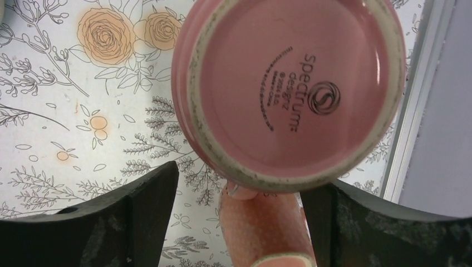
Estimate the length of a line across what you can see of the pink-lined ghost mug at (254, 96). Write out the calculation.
Real size ≈ 8.1 cm
Edges: (172, 96), (401, 96)
Apparent size = 401 − 172 = 229 px
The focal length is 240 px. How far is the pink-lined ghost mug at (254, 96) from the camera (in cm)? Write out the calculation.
Distance = focal length × real size ÷ apparent size = 240 × 8.1 ÷ 229 = 8.5 cm
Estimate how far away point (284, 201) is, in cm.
18.0
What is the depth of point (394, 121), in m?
0.22
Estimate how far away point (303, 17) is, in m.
0.08
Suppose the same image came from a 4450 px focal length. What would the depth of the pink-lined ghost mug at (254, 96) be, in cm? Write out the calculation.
Distance = focal length × real size ÷ apparent size = 4450 × 8.1 ÷ 229 = 157.4 cm
